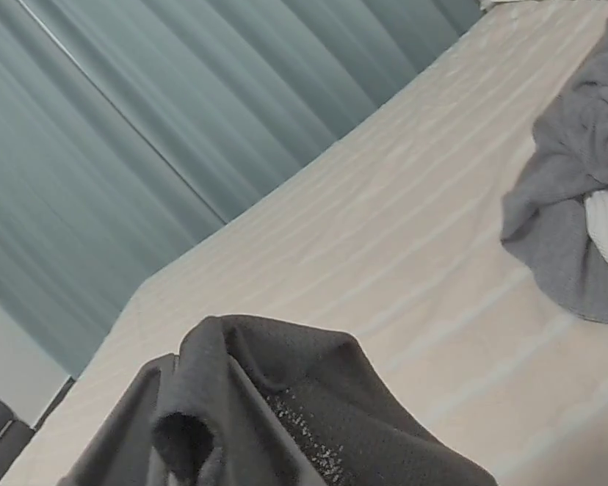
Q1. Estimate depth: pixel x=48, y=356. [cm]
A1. Roughly 214 cm from the viewpoint.

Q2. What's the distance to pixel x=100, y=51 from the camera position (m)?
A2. 1.25 m from the camera.

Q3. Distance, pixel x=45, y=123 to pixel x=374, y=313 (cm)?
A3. About 165 cm apart.

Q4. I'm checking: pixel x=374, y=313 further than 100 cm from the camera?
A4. no

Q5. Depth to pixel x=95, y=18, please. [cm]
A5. 118 cm from the camera.

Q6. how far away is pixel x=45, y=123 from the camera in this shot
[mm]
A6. It's 1389 mm away.

